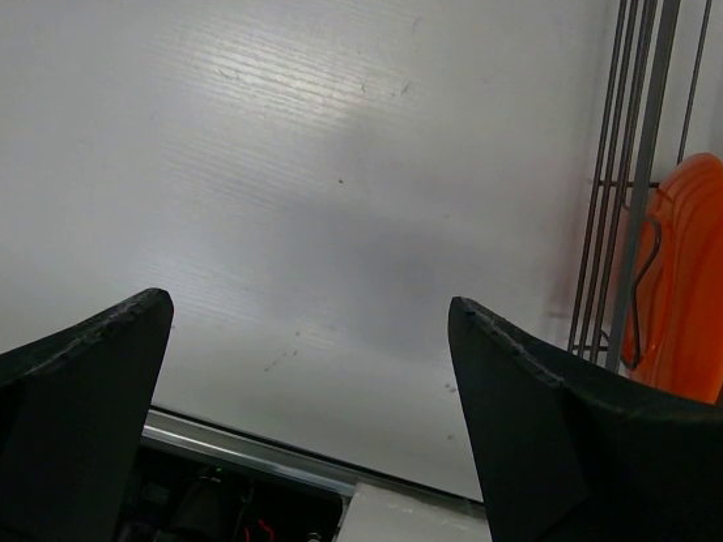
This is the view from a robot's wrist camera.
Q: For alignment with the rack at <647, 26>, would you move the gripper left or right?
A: right
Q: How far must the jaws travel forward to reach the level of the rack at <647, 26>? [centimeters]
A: approximately 21.9 cm
